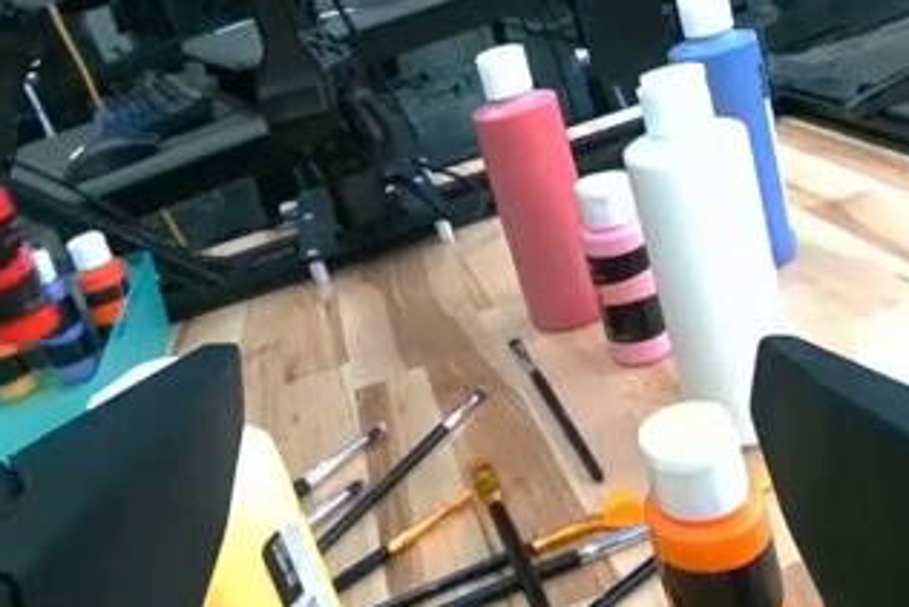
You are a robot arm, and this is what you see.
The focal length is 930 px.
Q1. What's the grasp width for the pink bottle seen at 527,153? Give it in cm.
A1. 4.5 cm.

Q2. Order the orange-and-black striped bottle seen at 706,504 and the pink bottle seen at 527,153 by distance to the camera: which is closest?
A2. The orange-and-black striped bottle.

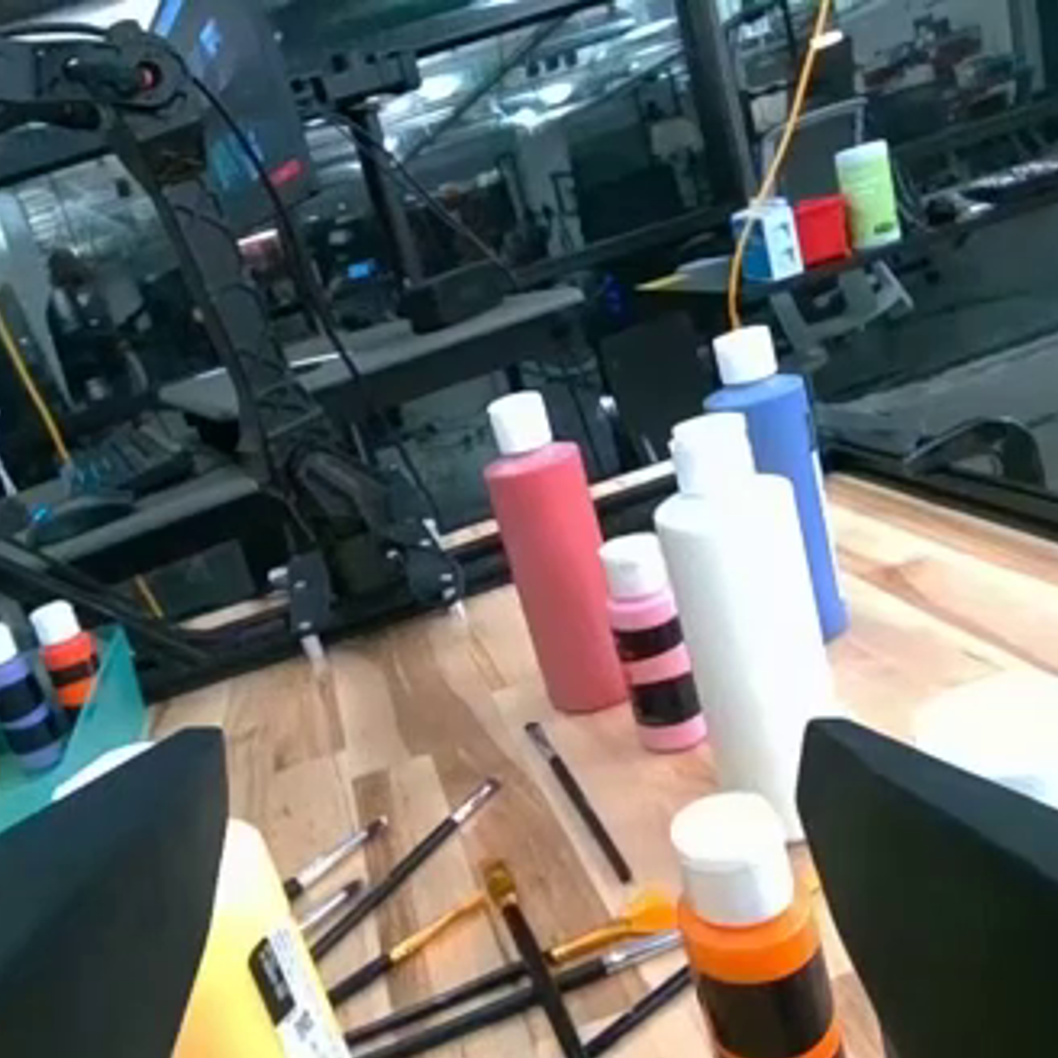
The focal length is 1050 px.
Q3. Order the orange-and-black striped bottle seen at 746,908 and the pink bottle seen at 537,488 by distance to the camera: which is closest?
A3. The orange-and-black striped bottle.

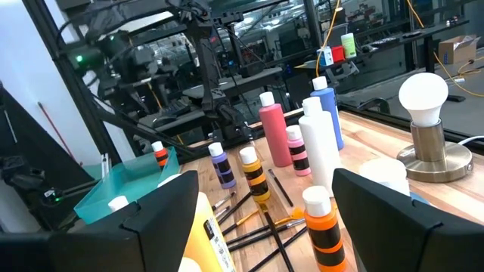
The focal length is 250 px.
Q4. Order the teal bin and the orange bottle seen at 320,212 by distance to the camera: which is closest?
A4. The orange bottle.

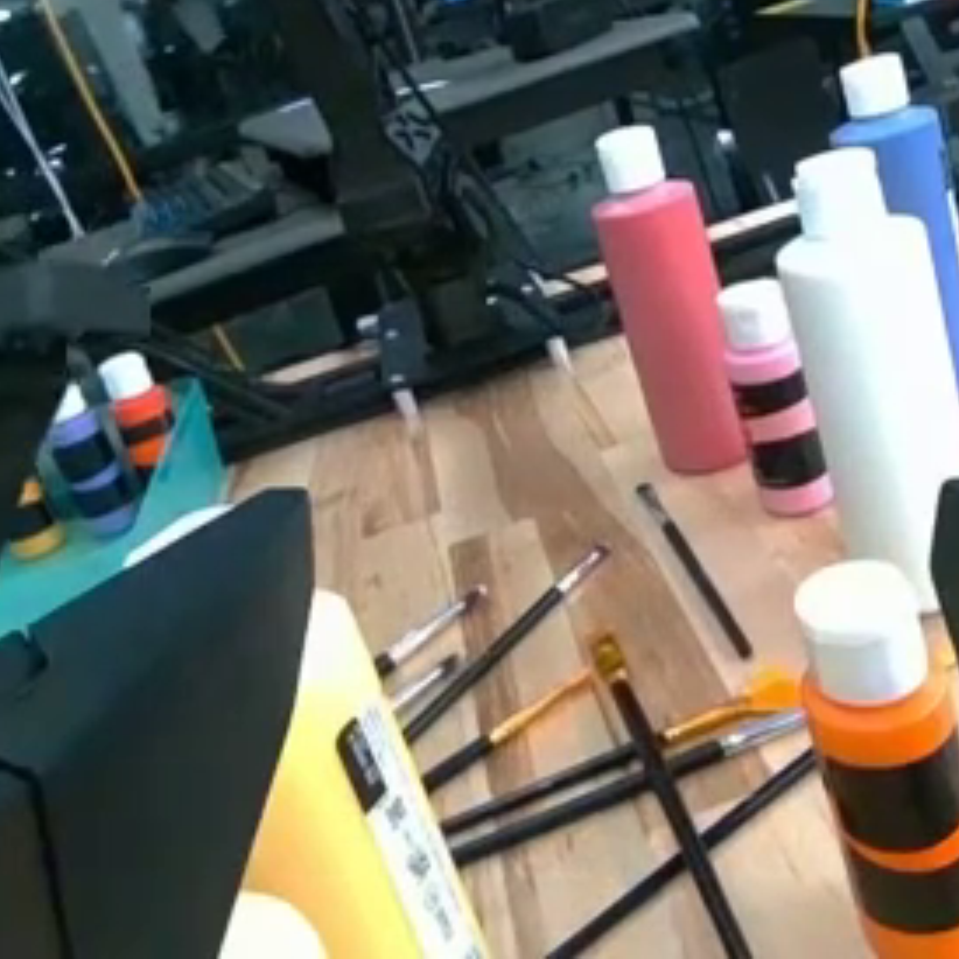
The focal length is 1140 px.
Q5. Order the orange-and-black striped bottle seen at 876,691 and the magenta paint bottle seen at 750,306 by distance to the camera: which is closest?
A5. The orange-and-black striped bottle.

